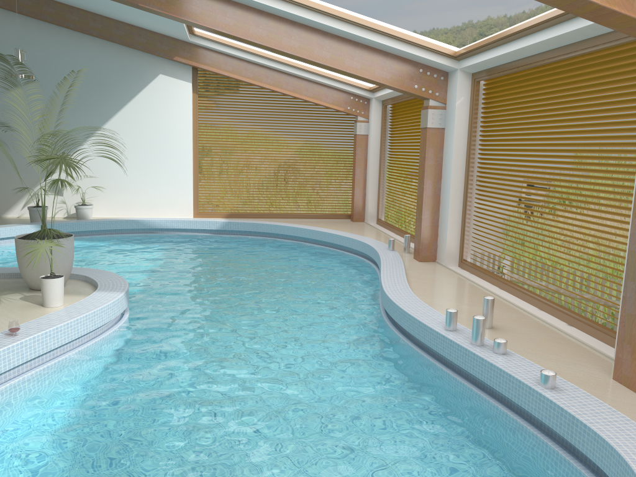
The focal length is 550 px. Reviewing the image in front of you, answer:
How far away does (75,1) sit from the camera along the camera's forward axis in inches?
455

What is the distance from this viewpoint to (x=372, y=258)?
9.98 m

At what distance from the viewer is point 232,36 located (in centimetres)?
817

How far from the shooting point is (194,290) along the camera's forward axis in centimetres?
794

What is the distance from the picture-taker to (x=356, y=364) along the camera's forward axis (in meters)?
5.37

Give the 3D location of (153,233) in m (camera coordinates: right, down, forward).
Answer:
(-3.82, -0.11, 12.82)

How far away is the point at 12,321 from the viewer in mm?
4929

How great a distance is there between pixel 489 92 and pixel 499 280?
2.88 meters

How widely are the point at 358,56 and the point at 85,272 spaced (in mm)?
5063

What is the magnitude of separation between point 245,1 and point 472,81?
11.7 feet

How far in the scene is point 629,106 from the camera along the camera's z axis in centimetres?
539

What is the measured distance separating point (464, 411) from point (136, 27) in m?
11.4

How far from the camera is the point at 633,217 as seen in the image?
4308 mm

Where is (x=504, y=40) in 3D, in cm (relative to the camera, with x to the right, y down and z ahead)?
(229, -245, 679)

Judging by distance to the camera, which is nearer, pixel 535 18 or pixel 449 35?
pixel 535 18

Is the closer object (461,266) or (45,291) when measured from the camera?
(45,291)

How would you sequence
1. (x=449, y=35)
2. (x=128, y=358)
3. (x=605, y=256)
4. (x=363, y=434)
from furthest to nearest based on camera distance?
(x=449, y=35)
(x=605, y=256)
(x=128, y=358)
(x=363, y=434)

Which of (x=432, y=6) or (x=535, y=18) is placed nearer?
(x=535, y=18)

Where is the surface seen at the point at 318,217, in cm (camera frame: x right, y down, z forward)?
(2, -56, 1433)

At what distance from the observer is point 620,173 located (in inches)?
220

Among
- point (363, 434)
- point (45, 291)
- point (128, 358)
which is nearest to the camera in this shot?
point (363, 434)

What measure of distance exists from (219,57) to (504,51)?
7.75 m

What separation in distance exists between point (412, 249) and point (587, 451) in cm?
678
